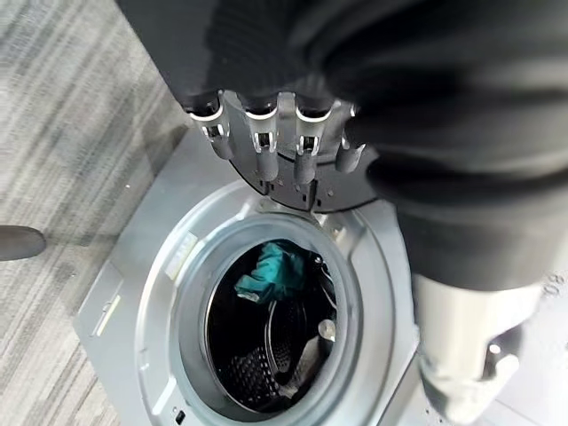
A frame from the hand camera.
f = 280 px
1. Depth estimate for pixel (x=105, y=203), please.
0.570 meters
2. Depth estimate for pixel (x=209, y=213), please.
0.495 meters
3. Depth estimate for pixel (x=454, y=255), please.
0.055 meters
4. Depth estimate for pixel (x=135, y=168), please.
0.587 meters
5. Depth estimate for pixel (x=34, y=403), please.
0.599 meters
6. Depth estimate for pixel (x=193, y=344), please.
0.460 meters
